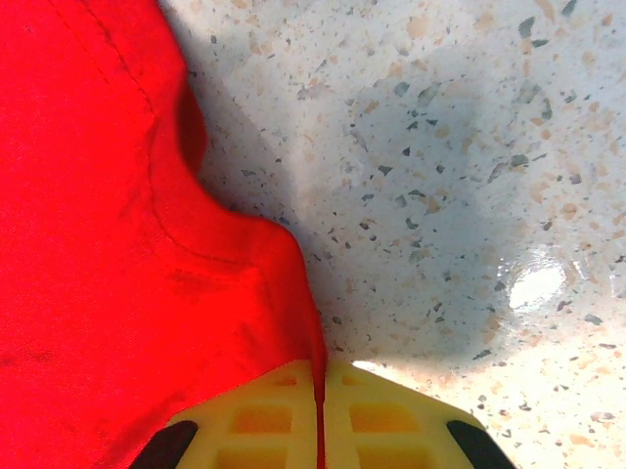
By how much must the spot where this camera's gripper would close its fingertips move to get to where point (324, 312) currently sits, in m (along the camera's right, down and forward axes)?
(0.001, -0.016, 0.005)

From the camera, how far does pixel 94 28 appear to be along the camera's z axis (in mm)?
86

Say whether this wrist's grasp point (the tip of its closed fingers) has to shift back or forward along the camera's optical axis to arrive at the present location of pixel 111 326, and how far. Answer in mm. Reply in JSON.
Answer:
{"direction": "forward", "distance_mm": 22}

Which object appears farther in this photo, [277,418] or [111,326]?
[111,326]

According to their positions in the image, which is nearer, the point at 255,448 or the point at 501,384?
the point at 255,448

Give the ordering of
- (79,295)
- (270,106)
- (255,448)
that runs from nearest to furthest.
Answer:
1. (255,448)
2. (270,106)
3. (79,295)

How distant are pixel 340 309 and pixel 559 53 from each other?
0.070 metres

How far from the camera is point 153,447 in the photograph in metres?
0.057

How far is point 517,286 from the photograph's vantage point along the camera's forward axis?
3.34 inches

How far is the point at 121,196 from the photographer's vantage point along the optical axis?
99mm

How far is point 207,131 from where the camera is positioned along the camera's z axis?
90 millimetres

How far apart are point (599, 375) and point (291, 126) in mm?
90

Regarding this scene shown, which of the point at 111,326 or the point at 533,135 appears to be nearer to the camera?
the point at 533,135

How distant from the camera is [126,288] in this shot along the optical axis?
10.9 cm

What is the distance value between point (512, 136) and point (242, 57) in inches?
2.31

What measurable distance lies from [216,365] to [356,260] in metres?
0.054

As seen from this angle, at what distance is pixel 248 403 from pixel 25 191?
87 millimetres

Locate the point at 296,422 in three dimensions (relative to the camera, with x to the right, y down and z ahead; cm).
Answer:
(-0.3, 3.1, 6.3)

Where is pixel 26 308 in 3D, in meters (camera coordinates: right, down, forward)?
(-0.090, 0.022, 0.119)

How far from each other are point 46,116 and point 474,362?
0.123m

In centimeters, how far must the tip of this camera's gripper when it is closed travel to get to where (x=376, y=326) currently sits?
1.9

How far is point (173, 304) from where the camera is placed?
0.107 m

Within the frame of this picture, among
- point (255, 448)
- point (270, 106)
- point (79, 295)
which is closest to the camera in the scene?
point (255, 448)

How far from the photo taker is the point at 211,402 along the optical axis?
70mm

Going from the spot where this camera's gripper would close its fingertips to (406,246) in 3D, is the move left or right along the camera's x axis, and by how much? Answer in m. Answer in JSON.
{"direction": "right", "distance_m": 0.020}

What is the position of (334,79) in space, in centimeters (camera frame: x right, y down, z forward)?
(0.4, -3.3, 8.0)

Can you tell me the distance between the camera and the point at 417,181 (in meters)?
0.083
